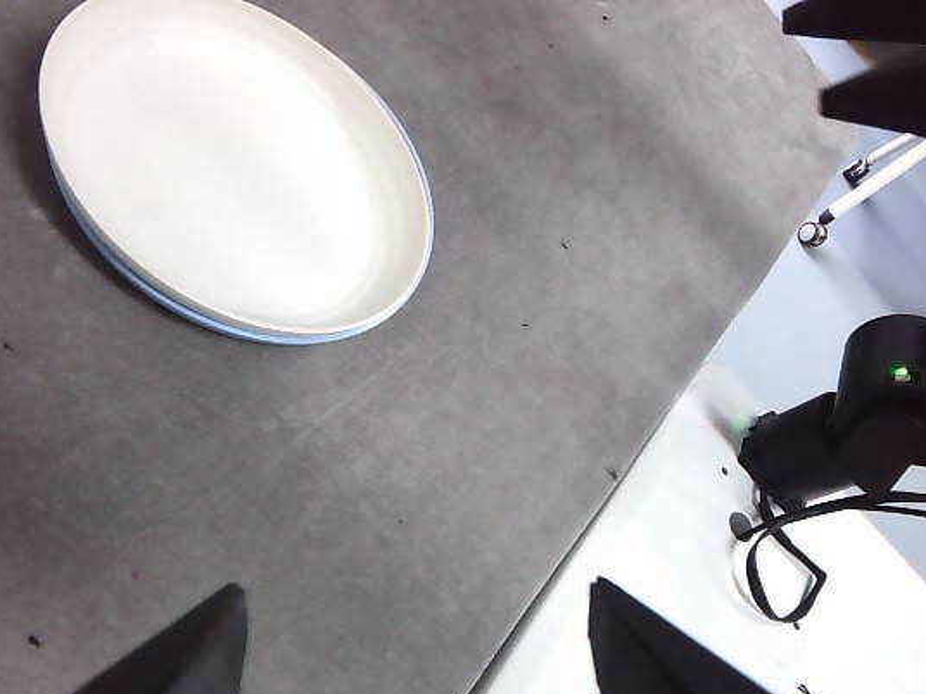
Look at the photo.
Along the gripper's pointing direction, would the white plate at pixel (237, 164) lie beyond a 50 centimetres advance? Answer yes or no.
no
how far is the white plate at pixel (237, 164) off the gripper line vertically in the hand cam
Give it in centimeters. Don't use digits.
up by five centimetres
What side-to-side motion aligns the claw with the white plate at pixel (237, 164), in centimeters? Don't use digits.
left by ten centimetres
